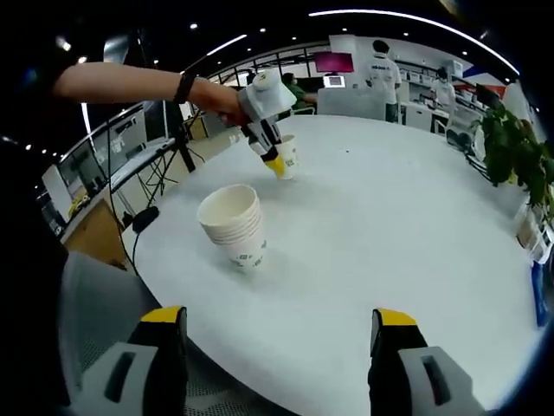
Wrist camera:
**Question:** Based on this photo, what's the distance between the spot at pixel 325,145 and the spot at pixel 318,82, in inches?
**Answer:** 154 in

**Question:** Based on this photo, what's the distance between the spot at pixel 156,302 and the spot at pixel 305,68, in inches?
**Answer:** 231 in

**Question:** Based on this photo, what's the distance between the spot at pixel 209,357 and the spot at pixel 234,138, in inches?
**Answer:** 160 in

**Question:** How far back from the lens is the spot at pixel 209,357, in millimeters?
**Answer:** 171 mm

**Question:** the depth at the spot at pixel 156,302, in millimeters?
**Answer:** 250 mm

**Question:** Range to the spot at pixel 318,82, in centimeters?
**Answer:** 318 cm

